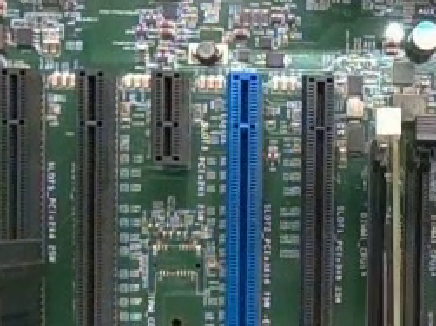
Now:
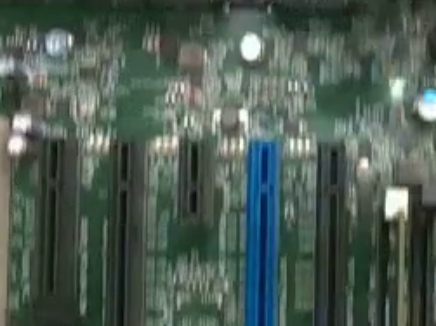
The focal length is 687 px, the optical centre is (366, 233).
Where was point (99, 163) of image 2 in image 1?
[66, 99]
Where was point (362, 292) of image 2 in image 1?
[352, 240]
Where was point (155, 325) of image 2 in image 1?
[130, 274]
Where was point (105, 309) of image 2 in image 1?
[74, 258]
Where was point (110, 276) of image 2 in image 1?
[80, 222]
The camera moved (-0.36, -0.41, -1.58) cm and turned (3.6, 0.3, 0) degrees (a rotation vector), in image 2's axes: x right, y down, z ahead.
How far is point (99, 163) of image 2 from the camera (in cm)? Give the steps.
Same point in image 1: (66, 99)
Lens distortion: small
Corrected for the turn = (66, 99) rotated by (-3.6, -0.3, 0) degrees = (65, 143)
Disparity in x = 65 - 99 = -34 px
Pixels from centre = 65 - 366 = -301 px
Depth = (focal length · move right - pixels from centre · move ahead) / disparity = (687 · (-0.36) - (-301) · (-1.58)) / (-34) = (-247.32 - 475.58) / (-34) = -722.9 / (-34) = 21.3 cm
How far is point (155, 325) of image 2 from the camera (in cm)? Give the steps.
Same point in image 1: (130, 274)
Lens distortion: small
Corrected for the turn = (130, 274) rotated by (-3.6, -0.3, 0) degrees = (125, 318)
Disparity in x = 125 - 155 = -30 px
Pixels from centre = 125 - 366 = -241 px
Depth = (focal length · move right - pixels from centre · move ahead) / disparity = (687 · (-0.36) - (-241) · (-1.58)) / (-30) = (-247.32 - 380.78) / (-30) = -628.1 / (-30) = 20.9 cm
